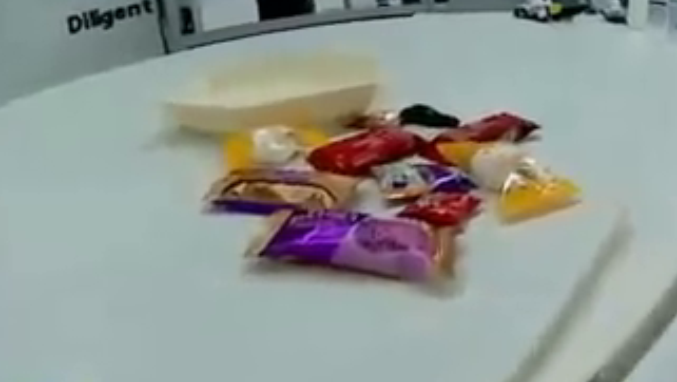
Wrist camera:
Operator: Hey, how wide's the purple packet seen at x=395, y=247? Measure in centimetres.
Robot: 2.5 centimetres
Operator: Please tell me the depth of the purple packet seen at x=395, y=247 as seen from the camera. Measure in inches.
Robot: 7.0 inches
